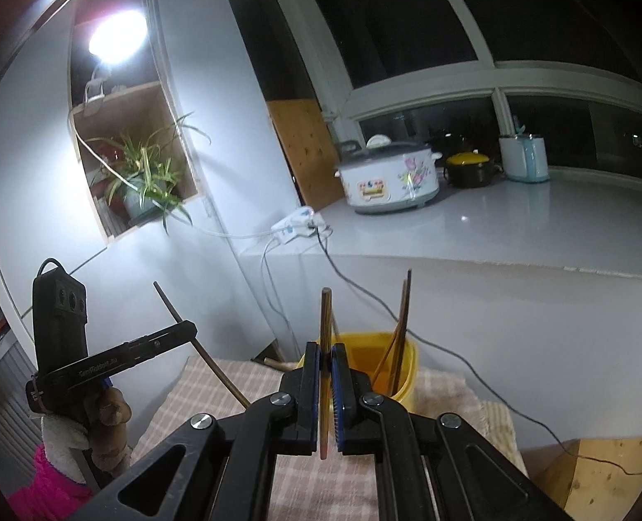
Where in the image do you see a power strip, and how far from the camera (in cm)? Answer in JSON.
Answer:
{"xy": [298, 223], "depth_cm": 61.5}

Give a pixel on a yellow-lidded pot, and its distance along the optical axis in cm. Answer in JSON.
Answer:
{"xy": [469, 169], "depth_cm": 61.0}

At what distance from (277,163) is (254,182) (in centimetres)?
11.4

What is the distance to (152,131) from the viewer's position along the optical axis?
492 millimetres

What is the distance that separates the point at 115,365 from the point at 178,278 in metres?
0.50

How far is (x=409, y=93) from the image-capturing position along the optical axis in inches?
32.07

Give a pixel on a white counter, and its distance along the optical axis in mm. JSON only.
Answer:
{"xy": [504, 230], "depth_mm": 346}

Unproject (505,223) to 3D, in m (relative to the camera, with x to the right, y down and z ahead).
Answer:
(0.330, -0.074, 0.368)

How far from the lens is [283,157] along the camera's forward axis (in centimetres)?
79.8

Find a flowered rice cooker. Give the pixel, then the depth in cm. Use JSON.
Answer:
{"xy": [389, 176], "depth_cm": 53.9}

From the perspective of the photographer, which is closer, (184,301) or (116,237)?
(116,237)

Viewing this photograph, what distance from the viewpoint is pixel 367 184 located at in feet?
1.88

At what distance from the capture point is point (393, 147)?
555mm

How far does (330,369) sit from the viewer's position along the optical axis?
0.334ft

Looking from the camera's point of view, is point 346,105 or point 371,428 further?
point 346,105

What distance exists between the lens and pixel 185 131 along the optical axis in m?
0.55

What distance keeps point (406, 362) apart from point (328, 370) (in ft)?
0.70

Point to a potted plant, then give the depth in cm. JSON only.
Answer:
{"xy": [145, 181], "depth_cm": 40.7}

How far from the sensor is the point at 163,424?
1.325ft

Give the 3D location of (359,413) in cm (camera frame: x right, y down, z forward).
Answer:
(1.2, 4.5, 6.5)

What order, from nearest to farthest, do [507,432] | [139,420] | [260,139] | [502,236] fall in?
[507,432]
[502,236]
[139,420]
[260,139]

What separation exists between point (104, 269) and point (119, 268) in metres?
0.04

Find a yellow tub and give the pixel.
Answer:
(403, 366)
